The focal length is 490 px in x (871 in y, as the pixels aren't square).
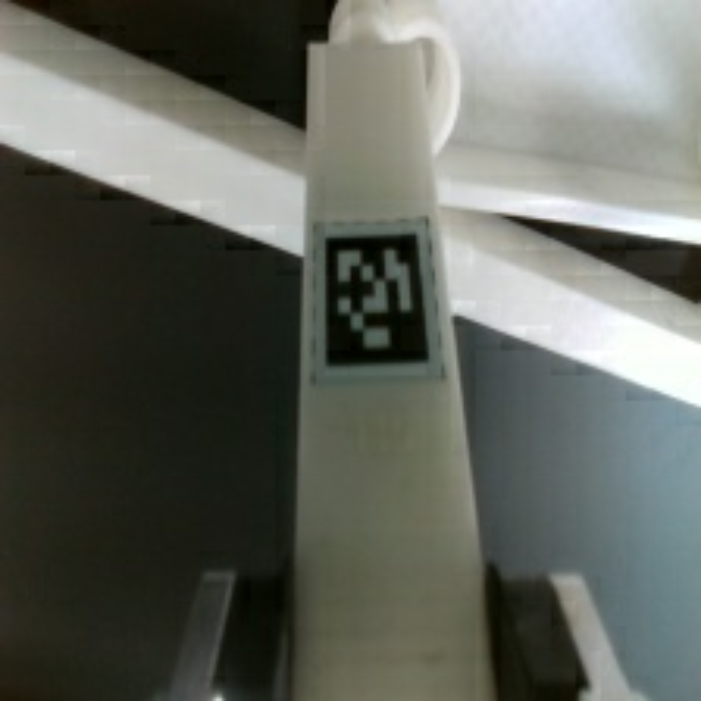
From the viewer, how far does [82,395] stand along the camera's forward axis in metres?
0.262

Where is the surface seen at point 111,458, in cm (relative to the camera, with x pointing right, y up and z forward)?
(-13.6, -3.6, 27.6)

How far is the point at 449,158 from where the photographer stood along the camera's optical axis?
223 millimetres

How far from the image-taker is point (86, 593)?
0.308 metres

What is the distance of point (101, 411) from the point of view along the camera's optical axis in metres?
0.266

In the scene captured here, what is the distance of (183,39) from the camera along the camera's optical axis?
20.9 centimetres

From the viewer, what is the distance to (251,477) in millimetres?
289

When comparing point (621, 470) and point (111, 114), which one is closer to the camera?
point (111, 114)

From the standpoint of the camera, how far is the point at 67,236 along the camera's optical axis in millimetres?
233

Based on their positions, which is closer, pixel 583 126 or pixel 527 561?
pixel 583 126

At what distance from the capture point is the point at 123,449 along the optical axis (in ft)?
0.903

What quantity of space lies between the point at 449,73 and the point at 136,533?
0.757ft

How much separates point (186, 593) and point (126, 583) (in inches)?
1.39

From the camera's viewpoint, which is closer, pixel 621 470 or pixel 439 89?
pixel 439 89

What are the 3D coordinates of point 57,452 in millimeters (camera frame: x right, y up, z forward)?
(-163, -33, 272)

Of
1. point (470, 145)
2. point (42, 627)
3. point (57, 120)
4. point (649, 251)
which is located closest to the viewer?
point (57, 120)

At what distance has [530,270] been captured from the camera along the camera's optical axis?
23.1 centimetres

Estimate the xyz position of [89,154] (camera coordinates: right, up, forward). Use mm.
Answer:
(-103, 41, 191)

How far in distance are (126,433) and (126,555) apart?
0.054 meters

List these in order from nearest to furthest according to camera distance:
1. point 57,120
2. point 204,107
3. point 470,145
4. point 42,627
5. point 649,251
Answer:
point 57,120 → point 204,107 → point 470,145 → point 649,251 → point 42,627

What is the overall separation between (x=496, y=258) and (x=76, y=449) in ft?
0.750

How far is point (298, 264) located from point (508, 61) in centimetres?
11.2
